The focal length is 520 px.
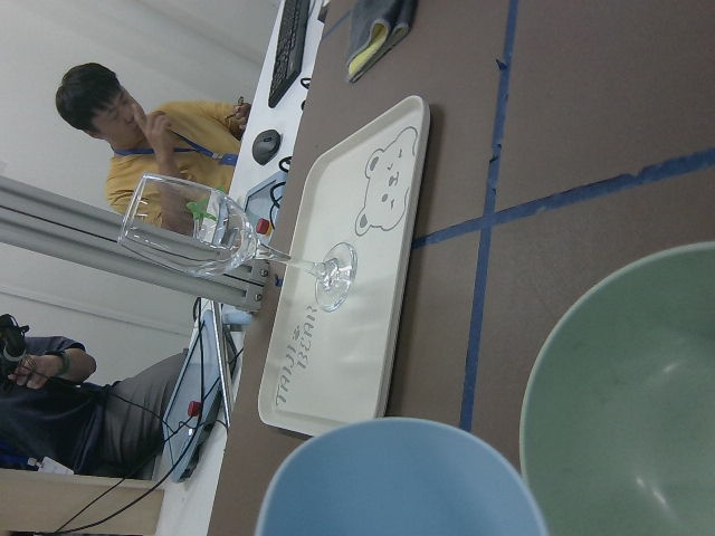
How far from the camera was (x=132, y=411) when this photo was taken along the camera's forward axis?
4.504 feet

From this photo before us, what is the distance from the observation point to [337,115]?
641 millimetres

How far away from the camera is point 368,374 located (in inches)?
16.48

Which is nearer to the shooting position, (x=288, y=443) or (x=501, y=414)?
(x=501, y=414)

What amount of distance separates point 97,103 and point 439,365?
1.57 m

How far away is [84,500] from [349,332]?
896 mm

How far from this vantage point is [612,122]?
29.3 centimetres

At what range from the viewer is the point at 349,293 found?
484mm

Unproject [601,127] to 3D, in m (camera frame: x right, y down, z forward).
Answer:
(0.139, -0.082, 0.297)

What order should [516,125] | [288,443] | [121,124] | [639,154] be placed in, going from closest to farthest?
[639,154], [516,125], [288,443], [121,124]

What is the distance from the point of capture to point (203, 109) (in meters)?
1.85

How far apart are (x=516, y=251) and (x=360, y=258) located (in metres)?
0.19

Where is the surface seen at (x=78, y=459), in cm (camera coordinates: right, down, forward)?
(-74.7, 50.5, 138.5)

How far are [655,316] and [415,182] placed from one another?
0.25 metres

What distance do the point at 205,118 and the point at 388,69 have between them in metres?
1.42

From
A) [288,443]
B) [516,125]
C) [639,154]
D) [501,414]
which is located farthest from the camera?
[288,443]

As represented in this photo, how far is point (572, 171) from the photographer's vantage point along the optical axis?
30.6 centimetres

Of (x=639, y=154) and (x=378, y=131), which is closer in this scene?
(x=639, y=154)

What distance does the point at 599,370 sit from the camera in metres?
0.22

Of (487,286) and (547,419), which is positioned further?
(487,286)

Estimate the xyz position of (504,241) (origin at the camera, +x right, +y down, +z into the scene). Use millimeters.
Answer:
(94, -19, 335)

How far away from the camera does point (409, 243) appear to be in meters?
0.41

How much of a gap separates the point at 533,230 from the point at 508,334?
6.5 centimetres
